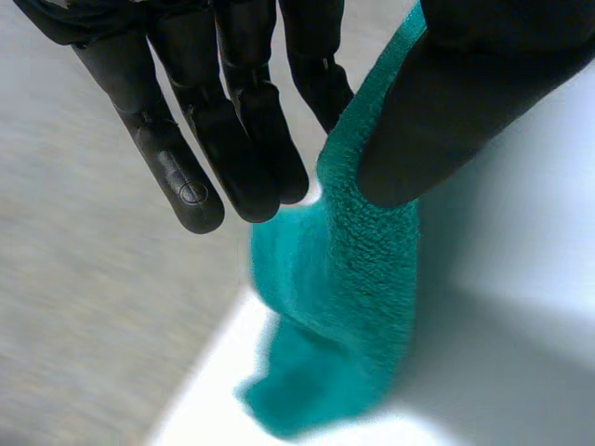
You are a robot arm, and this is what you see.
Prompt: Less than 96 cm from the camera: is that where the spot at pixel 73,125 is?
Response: yep

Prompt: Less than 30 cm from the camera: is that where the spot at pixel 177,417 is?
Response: nope

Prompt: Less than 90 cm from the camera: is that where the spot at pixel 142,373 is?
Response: yep

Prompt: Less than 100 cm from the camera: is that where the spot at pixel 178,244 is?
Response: yep

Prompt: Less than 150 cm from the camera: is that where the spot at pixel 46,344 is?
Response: yep

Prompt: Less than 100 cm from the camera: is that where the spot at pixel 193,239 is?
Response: yep

